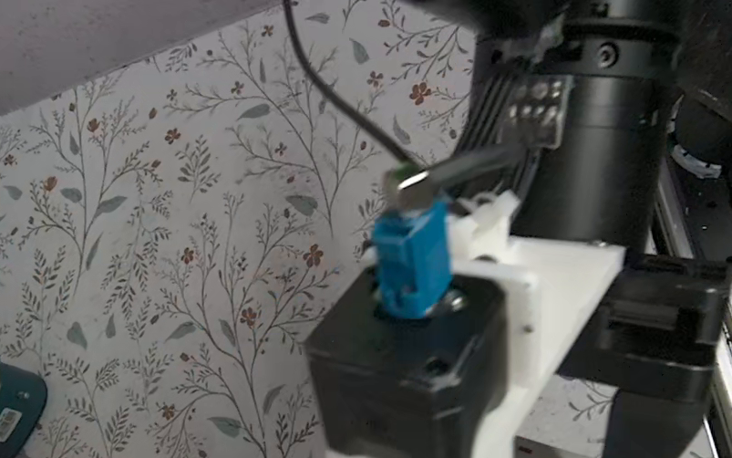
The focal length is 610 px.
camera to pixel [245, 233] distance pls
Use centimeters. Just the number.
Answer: 56
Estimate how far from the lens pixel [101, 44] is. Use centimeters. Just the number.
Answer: 74
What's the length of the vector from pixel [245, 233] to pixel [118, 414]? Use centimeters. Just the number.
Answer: 19
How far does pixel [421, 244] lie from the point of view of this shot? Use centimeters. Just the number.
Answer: 11
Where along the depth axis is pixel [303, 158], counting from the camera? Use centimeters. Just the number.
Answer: 58
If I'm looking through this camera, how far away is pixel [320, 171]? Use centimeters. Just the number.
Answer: 57
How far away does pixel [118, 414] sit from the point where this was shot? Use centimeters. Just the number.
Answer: 53
